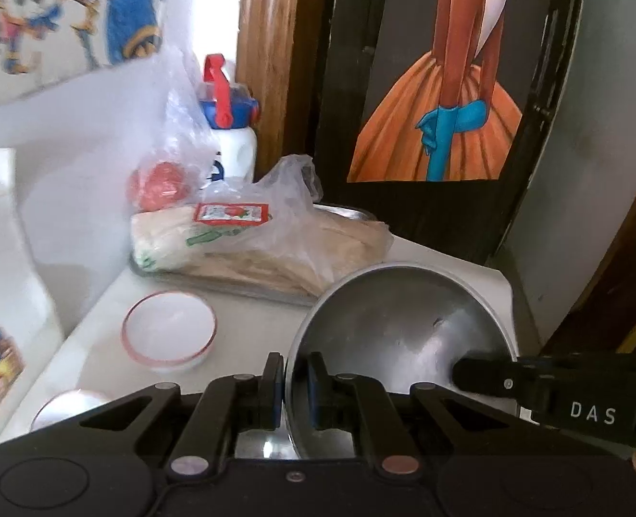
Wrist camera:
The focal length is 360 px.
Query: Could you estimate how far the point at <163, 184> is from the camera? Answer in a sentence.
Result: The z-distance from the camera to the point at <163, 184> is 36.8cm.
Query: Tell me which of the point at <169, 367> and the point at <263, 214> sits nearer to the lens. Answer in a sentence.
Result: When the point at <169, 367> and the point at <263, 214> are compared by distance to the camera, the closer is the point at <169, 367>.
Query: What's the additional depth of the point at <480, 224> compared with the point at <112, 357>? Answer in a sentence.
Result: The additional distance from the camera to the point at <480, 224>, beyond the point at <112, 357>, is 90.6cm.
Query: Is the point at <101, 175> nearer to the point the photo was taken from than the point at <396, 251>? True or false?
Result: True.
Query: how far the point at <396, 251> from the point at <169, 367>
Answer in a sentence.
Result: Measured in 3D, the distance from the point at <396, 251> to the point at <169, 367> is 33.8cm.
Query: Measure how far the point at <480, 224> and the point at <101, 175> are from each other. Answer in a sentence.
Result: In the real scene, the point at <480, 224> and the point at <101, 175> are separated by 119.9cm, point to point.
